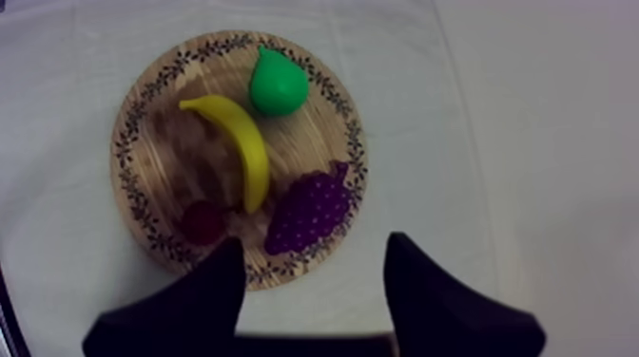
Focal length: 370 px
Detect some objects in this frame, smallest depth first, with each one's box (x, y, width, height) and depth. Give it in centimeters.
red cherry: [179, 200, 47, 45], 35.4 cm
round wooden plate: [111, 31, 256, 259], 38.0 cm
yellow banana: [179, 95, 90, 119], 38.5 cm
green pear: [249, 47, 60, 69], 38.6 cm
purple grape bunch: [264, 161, 88, 94], 39.6 cm

